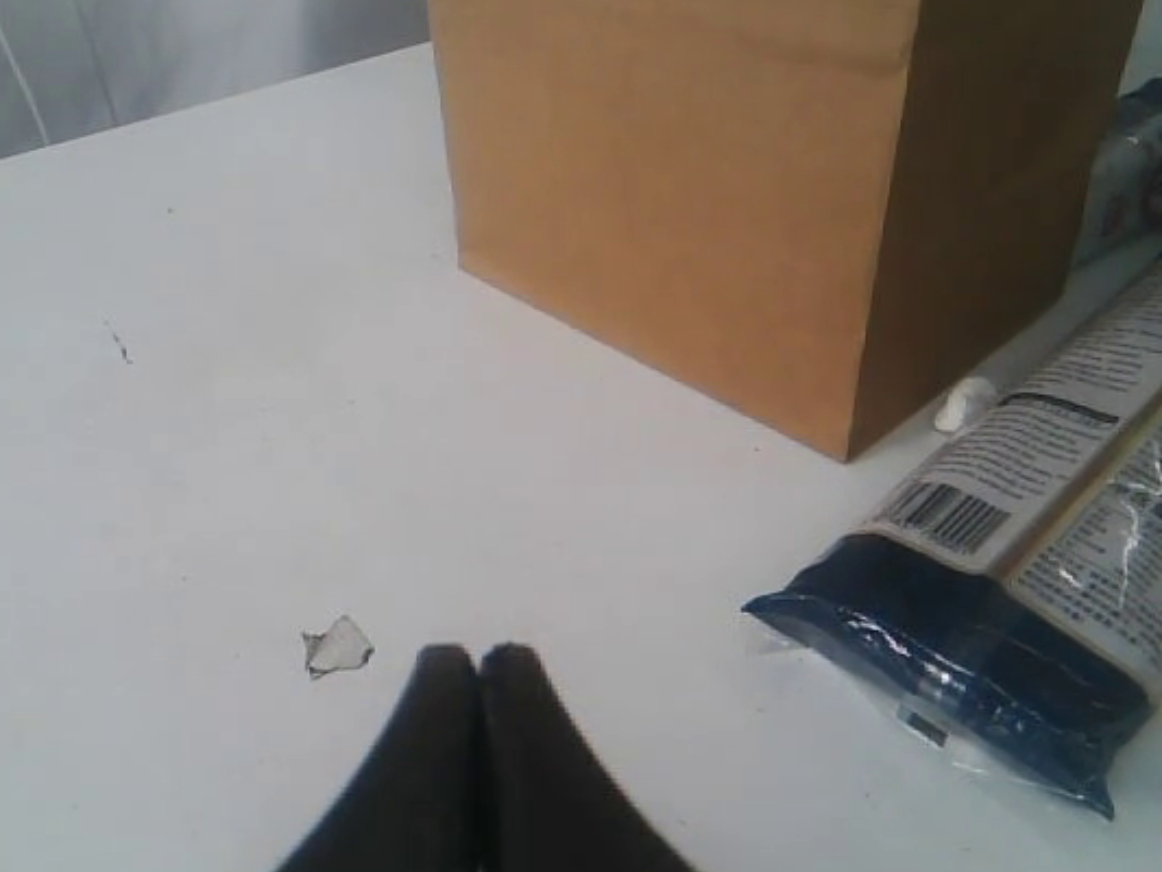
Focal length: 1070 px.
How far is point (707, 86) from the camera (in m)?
0.32
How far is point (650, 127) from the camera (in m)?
0.35
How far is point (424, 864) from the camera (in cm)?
7.5
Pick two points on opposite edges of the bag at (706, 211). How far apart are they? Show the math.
True size: about 23.6 cm
Endpoints: (456, 211), (1080, 211)
Apparent size = 1080 - 456 = 624 px
